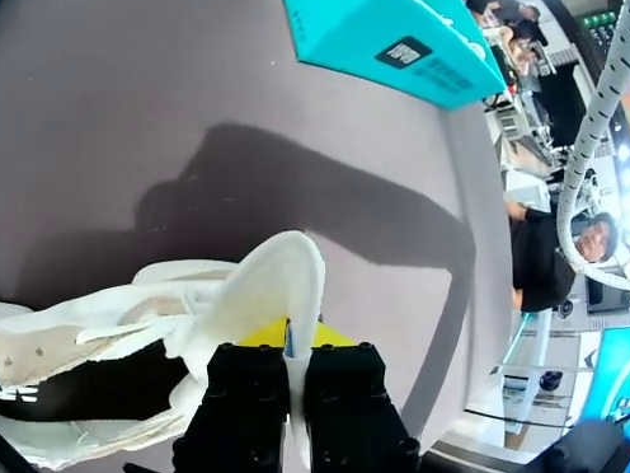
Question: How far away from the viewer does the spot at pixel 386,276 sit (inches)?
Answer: 11.6 in

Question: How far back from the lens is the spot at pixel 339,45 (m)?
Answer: 0.222 m

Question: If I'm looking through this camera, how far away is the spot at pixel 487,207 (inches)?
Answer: 20.2 in

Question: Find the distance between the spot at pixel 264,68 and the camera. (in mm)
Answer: 221 mm

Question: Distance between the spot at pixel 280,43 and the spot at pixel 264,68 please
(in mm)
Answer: 46 mm

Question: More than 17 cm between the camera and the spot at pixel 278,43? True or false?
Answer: true

